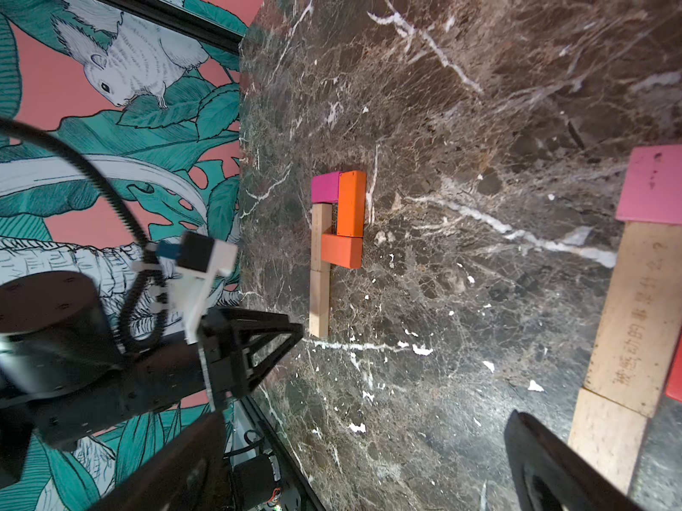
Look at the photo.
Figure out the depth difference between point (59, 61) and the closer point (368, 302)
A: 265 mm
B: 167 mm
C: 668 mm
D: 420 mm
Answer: A
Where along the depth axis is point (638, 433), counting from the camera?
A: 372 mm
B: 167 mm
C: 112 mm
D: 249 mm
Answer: C
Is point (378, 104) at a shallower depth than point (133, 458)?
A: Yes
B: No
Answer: A
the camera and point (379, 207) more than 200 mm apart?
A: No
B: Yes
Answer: B
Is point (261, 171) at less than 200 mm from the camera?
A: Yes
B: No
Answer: B
